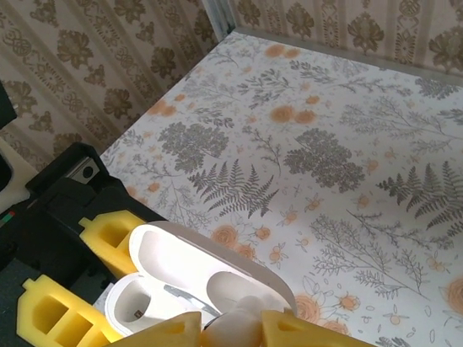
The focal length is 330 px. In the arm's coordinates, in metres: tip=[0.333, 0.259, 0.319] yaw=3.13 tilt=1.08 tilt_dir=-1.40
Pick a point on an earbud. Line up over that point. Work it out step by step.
Earbud: at (228, 345)
Where the gripper would land: (230, 327)
Error right in the picture ≈ 0.002 m
Error up in the picture ≈ -0.007 m
Picture right, in the arm's axes = (cos(yaw), sin(yaw)) = (cos(3.13), sin(3.13)) = (-1.000, 0.012)
Picture up, in the arm's axes = (-sin(yaw), cos(yaw)) = (-0.012, -1.000)
Move = error right * picture right + error up * picture up = 0.002 * (-1.000, 0.012) + (-0.007) * (-0.012, -1.000) = (-0.002, 0.007) m
Goal = tip + move = (0.333, 0.259) + (-0.002, 0.007) = (0.331, 0.266) m
Length of the move = sqrt((-0.002)^2 + 0.007^2) = 0.007 m
Lined up before moving (within 0.02 m)? 0.007 < 0.02, so yes
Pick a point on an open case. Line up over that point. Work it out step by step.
Open case: at (174, 274)
Where the gripper would land: (230, 327)
Error right in the picture ≈ -0.021 m
Error up in the picture ≈ 0.020 m
Picture right, in the arm's axes = (cos(yaw), sin(yaw)) = (cos(3.13), sin(3.13)) = (-1.000, 0.012)
Picture up, in the arm's axes = (-sin(yaw), cos(yaw)) = (-0.012, -1.000)
Move = error right * picture right + error up * picture up = -0.021 * (-1.000, 0.012) + 0.020 * (-0.012, -1.000) = (0.021, -0.020) m
Goal = tip + move = (0.333, 0.259) + (0.021, -0.020) = (0.354, 0.239) m
Length of the move = sqrt(0.021^2 + (-0.020)^2) = 0.029 m
Lined up before moving (within 0.02 m)? 0.029 >= 0.02, so no
